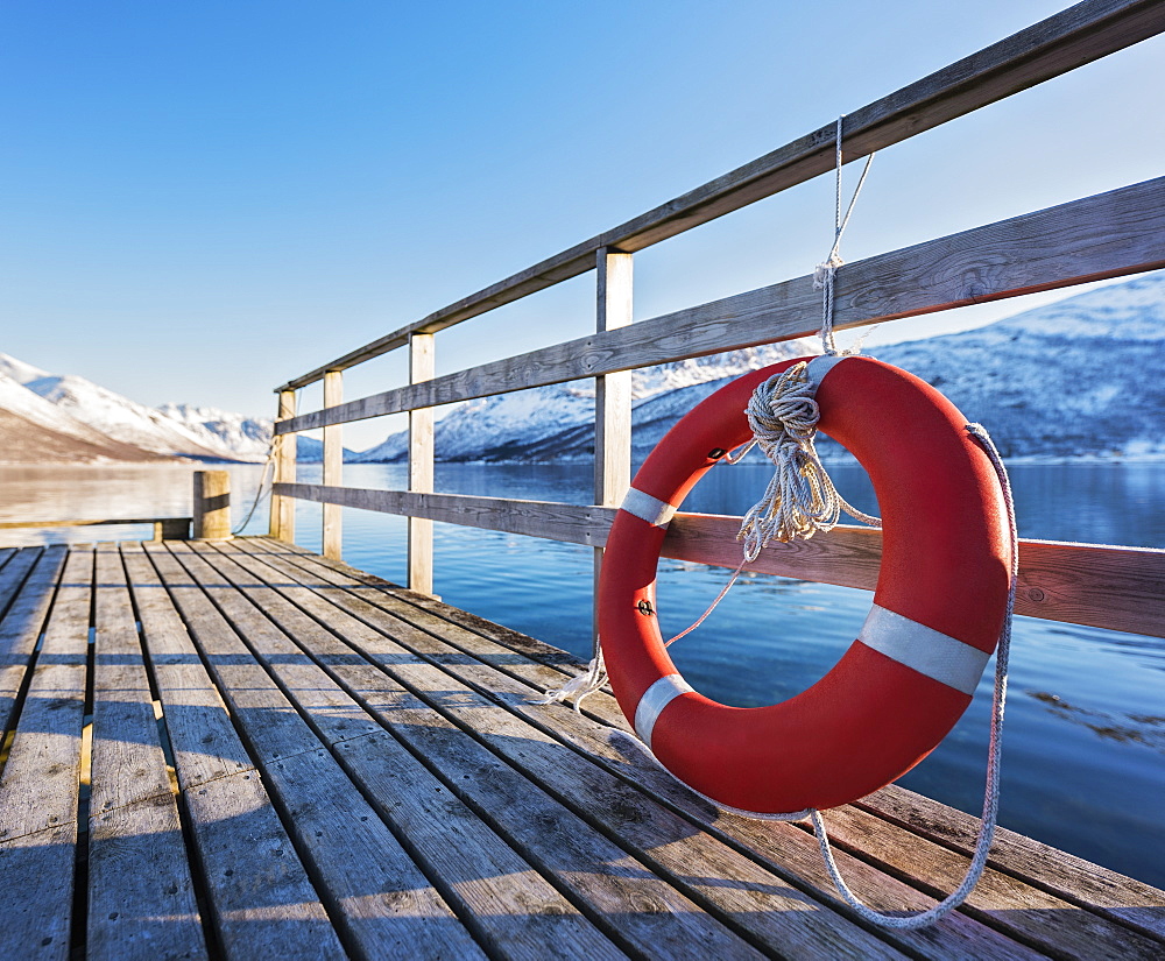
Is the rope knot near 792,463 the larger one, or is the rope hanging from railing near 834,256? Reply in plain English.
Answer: The rope hanging from railing is physically larger.
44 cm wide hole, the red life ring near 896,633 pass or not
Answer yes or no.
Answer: No.
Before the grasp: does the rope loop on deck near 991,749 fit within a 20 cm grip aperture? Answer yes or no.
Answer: No.
